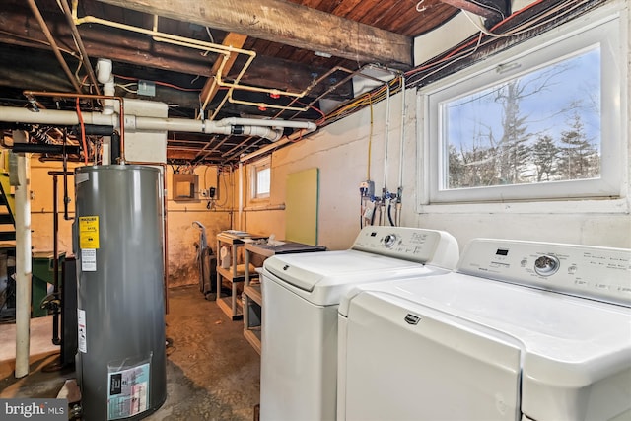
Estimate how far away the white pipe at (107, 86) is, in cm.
210.7
